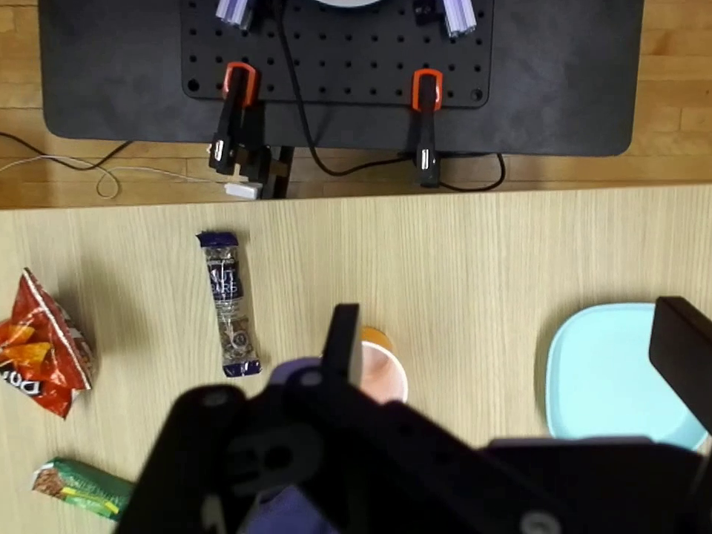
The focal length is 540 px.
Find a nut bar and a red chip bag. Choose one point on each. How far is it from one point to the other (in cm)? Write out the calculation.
Nut bar: at (227, 304), depth: about 58.4 cm
Red chip bag: at (45, 345), depth: about 54.0 cm
Difference across the image: about 17.0 cm
Depth difference = 58.4 - 54.0 = 4.4 cm
Total distance = sqrt(difference across the image^2 + depth difference^2) = sqrt(17.0^2 + 4.4^2) = 17.6 cm
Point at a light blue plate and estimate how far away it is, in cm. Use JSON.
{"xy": [601, 370], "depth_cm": 61.6}
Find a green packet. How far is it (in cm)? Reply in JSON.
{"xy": [86, 485], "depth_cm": 60.9}
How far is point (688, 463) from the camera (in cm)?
8.9
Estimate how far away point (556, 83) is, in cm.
54.5
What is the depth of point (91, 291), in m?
0.607
